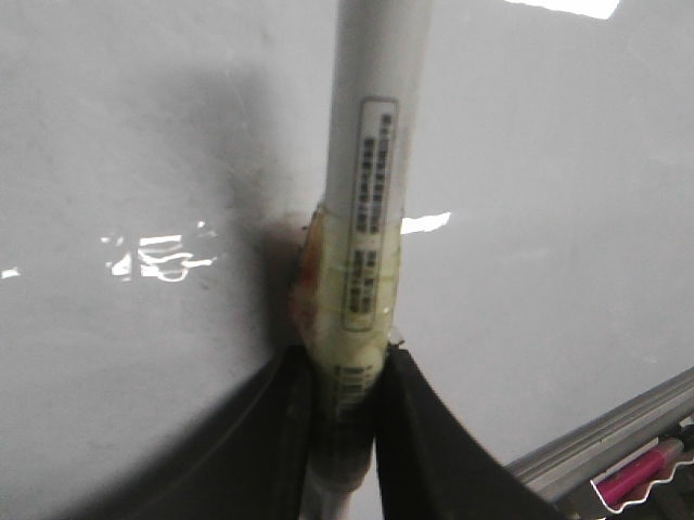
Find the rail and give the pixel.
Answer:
[607,428]

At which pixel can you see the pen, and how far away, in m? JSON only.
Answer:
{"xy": [369, 163], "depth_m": 0.081}

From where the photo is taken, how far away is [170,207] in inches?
3.55

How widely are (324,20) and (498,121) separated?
5.8cm

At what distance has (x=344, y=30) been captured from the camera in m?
0.076

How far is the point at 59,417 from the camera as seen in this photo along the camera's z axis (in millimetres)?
86

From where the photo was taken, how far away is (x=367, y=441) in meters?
0.104

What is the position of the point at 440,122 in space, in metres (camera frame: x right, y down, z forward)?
(0.022, -0.027, 0.124)

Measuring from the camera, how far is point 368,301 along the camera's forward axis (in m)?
0.093

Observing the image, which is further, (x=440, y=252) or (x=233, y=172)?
(x=440, y=252)

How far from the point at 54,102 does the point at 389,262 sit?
5.6 cm

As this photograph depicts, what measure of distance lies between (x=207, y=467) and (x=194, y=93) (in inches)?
2.26

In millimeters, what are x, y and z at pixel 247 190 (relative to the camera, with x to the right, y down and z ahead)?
(-18, -9, 98)

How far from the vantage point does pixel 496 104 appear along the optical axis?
0.446 ft

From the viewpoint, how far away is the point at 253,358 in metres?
0.107

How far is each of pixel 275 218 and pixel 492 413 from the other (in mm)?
103

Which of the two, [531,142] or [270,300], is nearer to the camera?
[270,300]

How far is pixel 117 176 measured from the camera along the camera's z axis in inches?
3.31

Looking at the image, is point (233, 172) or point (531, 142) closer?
point (233, 172)
